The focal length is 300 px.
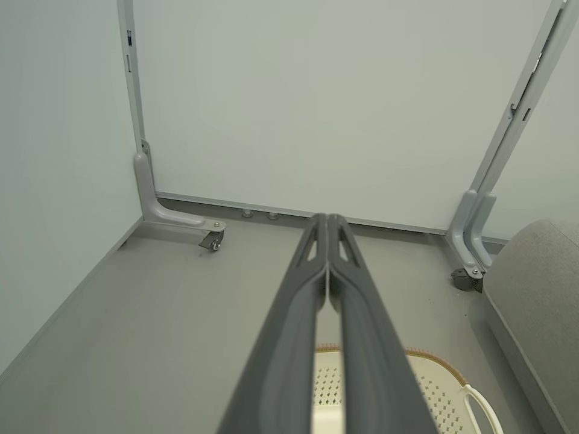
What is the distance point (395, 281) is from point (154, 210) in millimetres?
685

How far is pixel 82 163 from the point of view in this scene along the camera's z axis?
0.564 m

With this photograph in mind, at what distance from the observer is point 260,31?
2.218 ft

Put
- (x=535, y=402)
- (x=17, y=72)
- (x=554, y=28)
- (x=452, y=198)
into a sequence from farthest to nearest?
1. (x=452, y=198)
2. (x=554, y=28)
3. (x=535, y=402)
4. (x=17, y=72)

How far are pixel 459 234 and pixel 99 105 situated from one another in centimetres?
100.2

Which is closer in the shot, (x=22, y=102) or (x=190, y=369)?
(x=22, y=102)

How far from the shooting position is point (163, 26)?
68.6 cm

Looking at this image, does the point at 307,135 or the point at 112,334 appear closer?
the point at 112,334

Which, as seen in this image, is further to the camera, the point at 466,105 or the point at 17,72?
the point at 466,105

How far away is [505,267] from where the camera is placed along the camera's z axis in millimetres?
606

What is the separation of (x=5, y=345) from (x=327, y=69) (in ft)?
2.612

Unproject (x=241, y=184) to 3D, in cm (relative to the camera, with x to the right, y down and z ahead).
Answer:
(-14.0, -9.7, 90.1)

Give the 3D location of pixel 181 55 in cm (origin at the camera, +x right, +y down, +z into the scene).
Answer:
(-25.8, -38.9, 71.7)

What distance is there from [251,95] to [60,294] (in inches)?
22.98

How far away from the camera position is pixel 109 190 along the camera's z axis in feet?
2.172

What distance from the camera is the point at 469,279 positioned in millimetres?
799

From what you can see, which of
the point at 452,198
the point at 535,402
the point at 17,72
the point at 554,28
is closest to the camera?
the point at 17,72

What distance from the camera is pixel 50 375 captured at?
56.3cm

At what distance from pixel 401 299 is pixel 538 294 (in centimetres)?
32.2

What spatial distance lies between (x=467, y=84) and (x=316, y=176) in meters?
0.465

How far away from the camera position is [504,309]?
0.583 metres

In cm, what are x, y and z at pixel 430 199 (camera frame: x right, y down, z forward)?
(44.1, -5.3, 88.3)

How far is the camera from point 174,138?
83.5 centimetres
